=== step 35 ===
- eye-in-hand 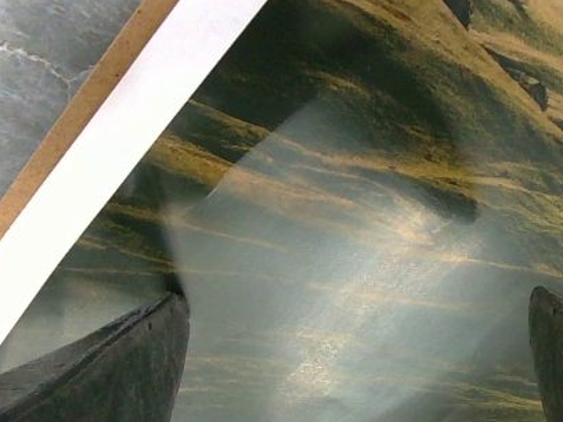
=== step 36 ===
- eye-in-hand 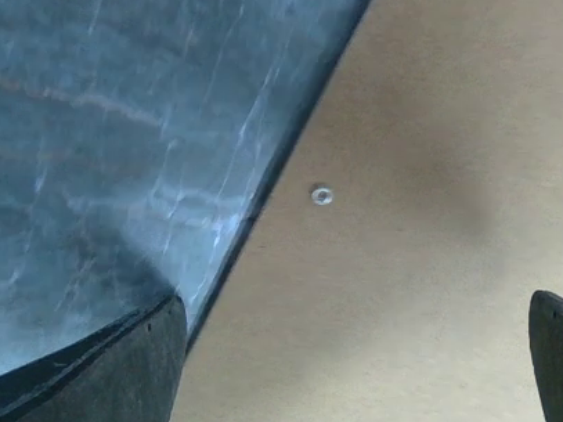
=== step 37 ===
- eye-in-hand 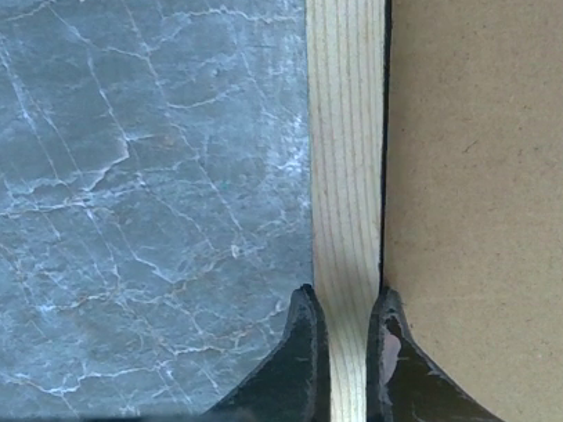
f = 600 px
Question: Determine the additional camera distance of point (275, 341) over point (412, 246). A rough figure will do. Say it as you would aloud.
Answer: Twenty-four millimetres

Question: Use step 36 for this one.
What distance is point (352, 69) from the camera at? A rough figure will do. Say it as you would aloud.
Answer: One hundred thirty-seven millimetres

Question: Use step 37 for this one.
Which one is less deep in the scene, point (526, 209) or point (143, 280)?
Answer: Point (526, 209)

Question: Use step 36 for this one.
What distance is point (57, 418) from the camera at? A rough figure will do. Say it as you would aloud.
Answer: Ninety-one millimetres

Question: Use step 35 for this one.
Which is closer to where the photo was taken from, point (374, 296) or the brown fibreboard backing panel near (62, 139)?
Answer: The brown fibreboard backing panel near (62, 139)

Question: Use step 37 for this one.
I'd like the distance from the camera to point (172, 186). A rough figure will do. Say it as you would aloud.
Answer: One hundred fifty-nine millimetres

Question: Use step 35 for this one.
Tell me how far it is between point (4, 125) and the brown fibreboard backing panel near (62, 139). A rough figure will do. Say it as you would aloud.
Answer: Eleven millimetres

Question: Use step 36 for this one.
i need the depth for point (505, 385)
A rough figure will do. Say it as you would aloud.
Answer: One hundred seventy-eight millimetres

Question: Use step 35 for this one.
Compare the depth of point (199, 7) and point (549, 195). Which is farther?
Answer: Point (549, 195)

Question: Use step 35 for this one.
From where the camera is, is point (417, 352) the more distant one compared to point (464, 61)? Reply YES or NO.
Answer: YES

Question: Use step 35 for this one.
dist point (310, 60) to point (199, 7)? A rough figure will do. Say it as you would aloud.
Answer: Twenty-five millimetres

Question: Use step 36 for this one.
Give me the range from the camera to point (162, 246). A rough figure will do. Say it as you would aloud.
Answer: One hundred forty-four millimetres

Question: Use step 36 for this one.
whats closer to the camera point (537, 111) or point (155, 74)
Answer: Point (155, 74)

